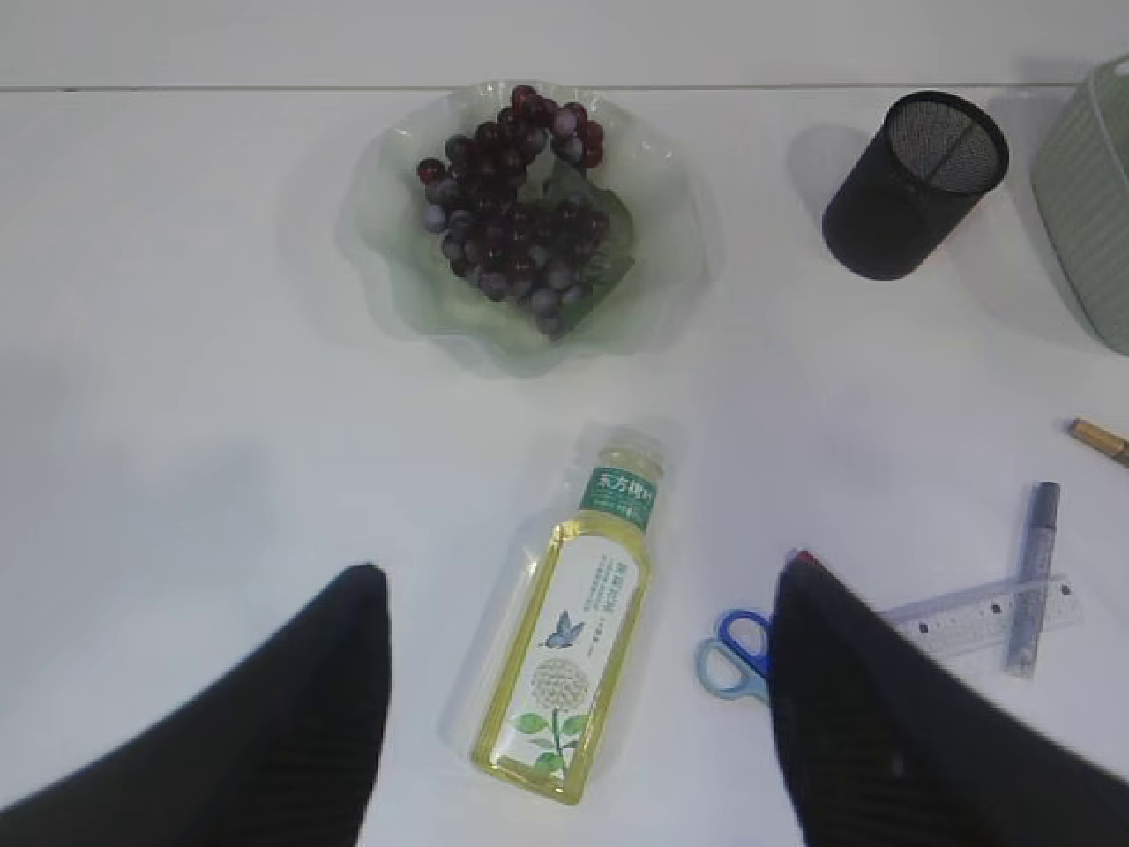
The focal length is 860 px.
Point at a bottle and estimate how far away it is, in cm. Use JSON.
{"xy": [551, 704], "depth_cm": 43.0}
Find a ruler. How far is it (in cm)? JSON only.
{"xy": [965, 622], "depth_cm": 52.4}
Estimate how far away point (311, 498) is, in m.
0.520
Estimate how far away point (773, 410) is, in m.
0.580
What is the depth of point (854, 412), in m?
0.587
